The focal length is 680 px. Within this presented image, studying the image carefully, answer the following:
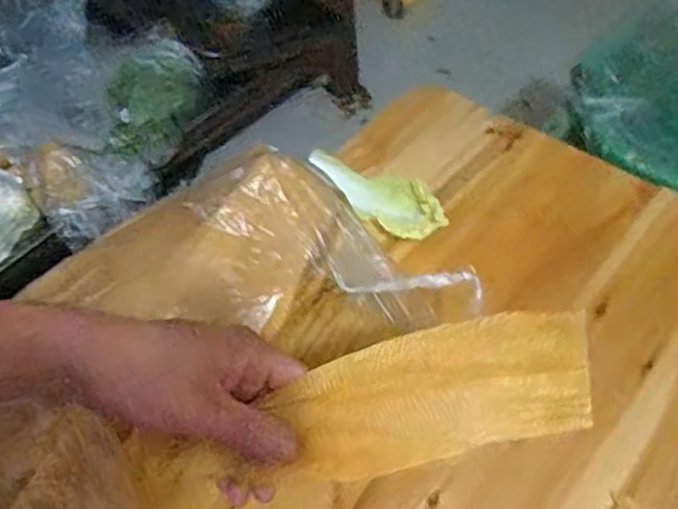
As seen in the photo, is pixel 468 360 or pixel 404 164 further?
pixel 404 164

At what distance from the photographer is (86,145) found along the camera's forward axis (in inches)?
49.05

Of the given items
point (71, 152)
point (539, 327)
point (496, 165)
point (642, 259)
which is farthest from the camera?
point (71, 152)

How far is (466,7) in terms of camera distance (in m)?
2.122

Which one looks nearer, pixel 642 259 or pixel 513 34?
pixel 642 259

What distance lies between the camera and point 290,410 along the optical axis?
1.323 feet

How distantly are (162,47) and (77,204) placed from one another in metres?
0.362

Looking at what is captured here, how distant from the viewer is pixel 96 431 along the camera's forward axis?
531 mm

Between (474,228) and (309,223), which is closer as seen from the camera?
(309,223)

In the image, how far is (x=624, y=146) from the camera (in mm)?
846

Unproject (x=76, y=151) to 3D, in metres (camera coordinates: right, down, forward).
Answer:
(-0.472, -0.185, 1.236)

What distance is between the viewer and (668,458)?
60.2cm

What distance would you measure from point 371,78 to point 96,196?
121.8cm

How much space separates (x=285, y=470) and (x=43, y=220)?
3.239 ft

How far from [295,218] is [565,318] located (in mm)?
309

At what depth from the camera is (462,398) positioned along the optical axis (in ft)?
1.224

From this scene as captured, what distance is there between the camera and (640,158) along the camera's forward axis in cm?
83.0

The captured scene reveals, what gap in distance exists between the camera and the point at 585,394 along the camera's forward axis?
13.98 inches

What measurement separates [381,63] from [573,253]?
62.37 inches

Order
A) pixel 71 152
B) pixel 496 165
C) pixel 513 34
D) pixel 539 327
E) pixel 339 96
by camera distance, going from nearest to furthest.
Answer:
pixel 539 327 < pixel 496 165 < pixel 71 152 < pixel 339 96 < pixel 513 34

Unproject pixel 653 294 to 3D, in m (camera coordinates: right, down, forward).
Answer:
(0.333, 0.043, 0.713)

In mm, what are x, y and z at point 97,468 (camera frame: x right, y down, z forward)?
(-185, 163, 525)

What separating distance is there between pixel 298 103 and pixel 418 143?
2.898ft
